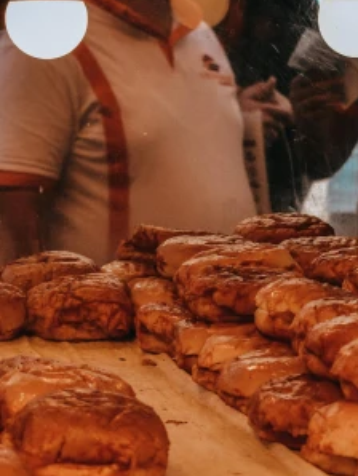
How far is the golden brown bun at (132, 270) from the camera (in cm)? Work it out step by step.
Edges: (101, 272), (155, 269)
Physical span ≈ 14.9 cm
Span in the image = √((155 − 101)² + (272 − 269)²) = 54 px
Focal length ≈ 1480 px
Distance = focal length × physical span / span in the image = 1480 × 14.9 / 54 = 408.4 cm
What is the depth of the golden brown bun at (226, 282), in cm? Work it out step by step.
Edges: (178, 297), (294, 267)
Physical span ≈ 27.8 cm
Span in the image = √((294 − 178)² + (297 − 267)²) = 120 px
Distance = focal length × physical span / span in the image = 1480 × 27.8 / 120 = 342.9 cm
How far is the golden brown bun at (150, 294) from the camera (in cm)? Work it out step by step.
Edges: (130, 295), (173, 287)
Physical span ≈ 11.3 cm
Span in the image = √((173 − 130)² + (295 − 287)²) = 44 px
Distance = focal length × physical span / span in the image = 1480 × 11.3 / 44 = 380.1 cm
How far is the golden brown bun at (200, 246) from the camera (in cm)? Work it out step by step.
Edges: (158, 274), (233, 238)
Physical span ≈ 22.1 cm
Span in the image = √((233 − 158)² + (274 − 238)²) = 83 px
Distance = focal length × physical span / span in the image = 1480 × 22.1 / 83 = 394.1 cm
